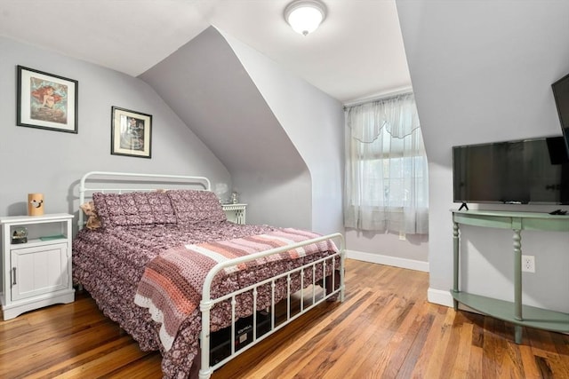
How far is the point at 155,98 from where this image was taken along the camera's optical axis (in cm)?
345

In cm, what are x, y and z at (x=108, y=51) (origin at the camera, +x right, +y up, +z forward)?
(-174, 136, 267)

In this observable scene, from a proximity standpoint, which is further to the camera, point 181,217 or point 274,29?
point 181,217

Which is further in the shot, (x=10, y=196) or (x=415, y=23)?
(x=10, y=196)

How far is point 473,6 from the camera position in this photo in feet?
5.14

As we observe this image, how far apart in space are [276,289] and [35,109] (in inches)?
110

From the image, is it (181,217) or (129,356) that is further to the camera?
(181,217)

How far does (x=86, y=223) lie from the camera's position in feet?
8.77

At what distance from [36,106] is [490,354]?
4.14 metres

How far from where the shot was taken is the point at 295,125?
3277 mm

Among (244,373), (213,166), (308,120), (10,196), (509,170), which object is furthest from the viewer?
(213,166)

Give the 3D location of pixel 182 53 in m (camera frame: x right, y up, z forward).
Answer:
(-1.02, 1.37, 2.71)

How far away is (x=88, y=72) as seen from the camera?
287cm

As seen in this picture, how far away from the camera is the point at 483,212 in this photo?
1973 mm

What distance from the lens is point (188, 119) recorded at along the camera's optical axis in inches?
143

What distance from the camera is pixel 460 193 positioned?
222cm

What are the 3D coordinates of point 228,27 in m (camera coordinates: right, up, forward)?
(-0.47, 1.37, 2.29)

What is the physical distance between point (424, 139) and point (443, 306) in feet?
4.86

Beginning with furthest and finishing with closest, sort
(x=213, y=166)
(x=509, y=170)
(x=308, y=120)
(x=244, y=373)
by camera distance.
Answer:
(x=213, y=166), (x=308, y=120), (x=509, y=170), (x=244, y=373)

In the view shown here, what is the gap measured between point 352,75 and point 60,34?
113 inches

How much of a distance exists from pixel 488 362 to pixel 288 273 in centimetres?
129

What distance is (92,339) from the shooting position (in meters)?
1.83

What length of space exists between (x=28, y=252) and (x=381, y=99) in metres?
4.12
